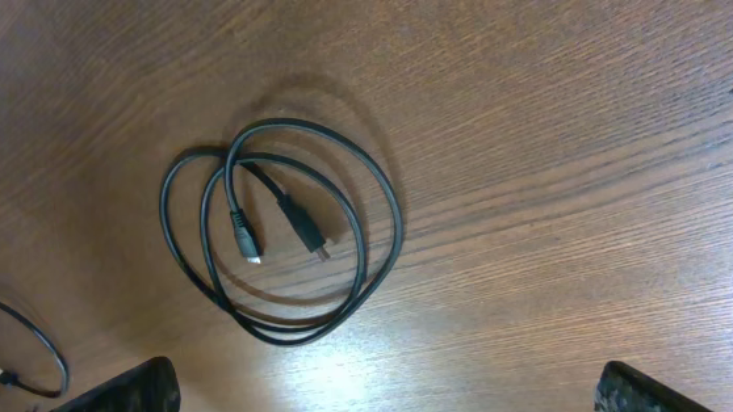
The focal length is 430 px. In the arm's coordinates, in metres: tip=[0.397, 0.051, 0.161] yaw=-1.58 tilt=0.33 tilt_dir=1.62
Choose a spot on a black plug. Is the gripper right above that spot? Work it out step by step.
Black plug: pixel (304, 225)
Going straight down, the gripper lands at: (486, 172)
Offset right in the image ≈ -0.115 m
Offset up in the image ≈ -0.045 m
Image right, in the arm's axes = (cos(yaw), sin(yaw)) = (cos(-1.58), sin(-1.58)) = (-0.009, -1.000)
Image up, in the arm's axes = (-sin(yaw), cos(yaw)) = (1.000, -0.009)
Move = offset right × image right + offset up × image up = -0.115 × (-0.009, -1.000) + (-0.045) × (1.000, -0.009) = (-0.044, 0.115) m
New position = tip + move = (0.397, 0.051) + (-0.044, 0.115) = (0.353, 0.166) m
Distance to move = √((-0.044)² + 0.115²) = 0.123 m
Lined up (within 0.02 m)? 0.123 ≥ 0.02, so no
